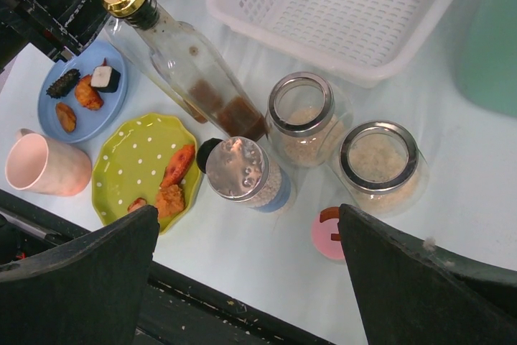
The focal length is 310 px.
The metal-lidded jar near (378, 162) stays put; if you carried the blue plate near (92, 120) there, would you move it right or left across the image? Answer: Right
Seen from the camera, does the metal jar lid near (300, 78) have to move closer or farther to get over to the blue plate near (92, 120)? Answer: Farther
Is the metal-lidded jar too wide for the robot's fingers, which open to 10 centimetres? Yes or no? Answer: No
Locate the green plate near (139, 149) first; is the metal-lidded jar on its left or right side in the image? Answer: Right
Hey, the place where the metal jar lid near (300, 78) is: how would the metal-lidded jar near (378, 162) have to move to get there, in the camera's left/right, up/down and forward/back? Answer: Left 6.5 centimetres, then up 8.9 centimetres, then forward 4.1 centimetres
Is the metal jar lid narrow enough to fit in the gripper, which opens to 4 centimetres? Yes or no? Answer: No
